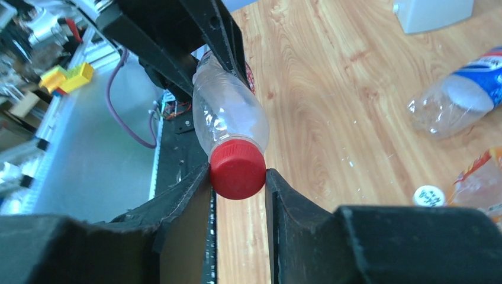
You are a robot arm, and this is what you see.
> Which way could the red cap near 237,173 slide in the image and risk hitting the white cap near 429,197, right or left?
right
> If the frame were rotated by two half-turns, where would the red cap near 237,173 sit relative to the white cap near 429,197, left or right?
left
